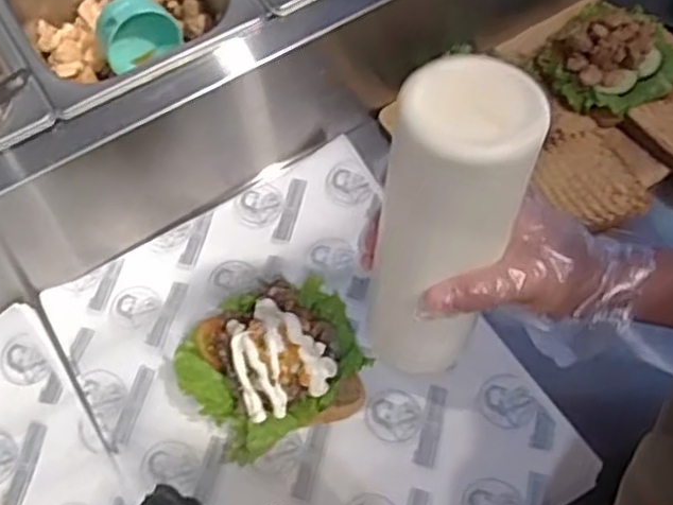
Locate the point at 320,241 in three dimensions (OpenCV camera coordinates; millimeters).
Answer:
(-14, -9, 627)

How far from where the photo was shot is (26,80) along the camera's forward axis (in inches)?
19.97

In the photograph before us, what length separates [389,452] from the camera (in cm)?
54.3

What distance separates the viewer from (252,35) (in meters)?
0.54

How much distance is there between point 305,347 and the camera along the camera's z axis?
0.53 meters

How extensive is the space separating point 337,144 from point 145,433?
0.995 ft

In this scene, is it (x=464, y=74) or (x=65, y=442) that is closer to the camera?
(x=464, y=74)

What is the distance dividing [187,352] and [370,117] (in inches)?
11.73

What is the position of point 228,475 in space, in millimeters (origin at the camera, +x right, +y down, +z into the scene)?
(-81, 167, 534)

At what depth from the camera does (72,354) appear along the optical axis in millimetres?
576

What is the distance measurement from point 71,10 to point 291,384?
378 millimetres

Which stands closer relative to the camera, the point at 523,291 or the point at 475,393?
the point at 523,291

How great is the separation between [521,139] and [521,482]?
1.018 ft

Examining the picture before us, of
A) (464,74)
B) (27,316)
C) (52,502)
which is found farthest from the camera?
(27,316)

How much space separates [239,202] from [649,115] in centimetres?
37.3

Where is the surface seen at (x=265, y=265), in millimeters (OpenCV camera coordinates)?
(-61, 12, 624)

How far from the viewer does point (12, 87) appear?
511 mm

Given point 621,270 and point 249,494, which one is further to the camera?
point 249,494

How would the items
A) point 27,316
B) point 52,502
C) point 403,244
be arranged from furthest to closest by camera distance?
point 27,316
point 52,502
point 403,244

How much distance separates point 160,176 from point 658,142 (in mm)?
443

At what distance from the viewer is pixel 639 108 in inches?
26.21

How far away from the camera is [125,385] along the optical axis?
56.1cm

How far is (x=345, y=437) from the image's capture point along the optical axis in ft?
1.79
